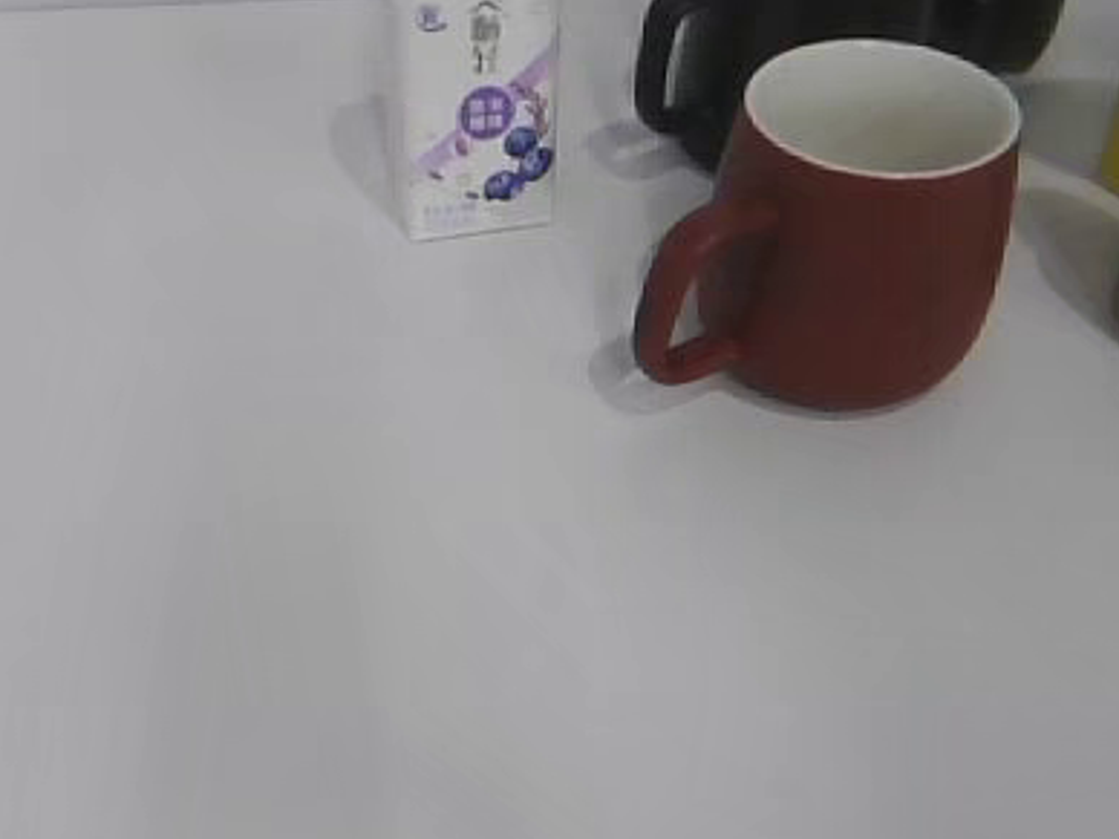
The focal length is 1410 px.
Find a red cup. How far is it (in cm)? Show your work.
Position in the image: (843, 255)
Opposite edges: (800, 402), (861, 41)
Size in the image = sqrt((861 - 800)^2 + (402 - 41)^2) = 366 px
Physical size: about 11.1 cm
Depth = focal length * physical size / size in the image = 1410 * 11.1 / 366 = 42.8 cm
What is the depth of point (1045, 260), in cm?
49.7
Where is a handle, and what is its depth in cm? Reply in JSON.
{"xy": [702, 234], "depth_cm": 40.7}
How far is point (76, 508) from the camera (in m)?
0.424
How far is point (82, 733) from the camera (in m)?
0.366
